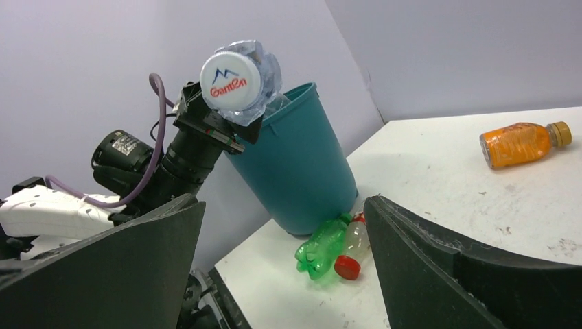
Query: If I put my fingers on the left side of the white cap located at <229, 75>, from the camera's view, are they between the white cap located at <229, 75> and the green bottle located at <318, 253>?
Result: no
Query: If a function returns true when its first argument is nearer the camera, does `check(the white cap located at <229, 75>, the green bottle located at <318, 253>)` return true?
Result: yes
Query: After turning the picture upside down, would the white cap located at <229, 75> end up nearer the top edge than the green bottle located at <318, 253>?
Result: no
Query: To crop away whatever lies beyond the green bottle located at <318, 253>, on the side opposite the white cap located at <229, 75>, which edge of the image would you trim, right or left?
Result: right
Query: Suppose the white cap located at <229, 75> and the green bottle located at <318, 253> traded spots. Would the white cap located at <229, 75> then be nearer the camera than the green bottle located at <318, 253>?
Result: no
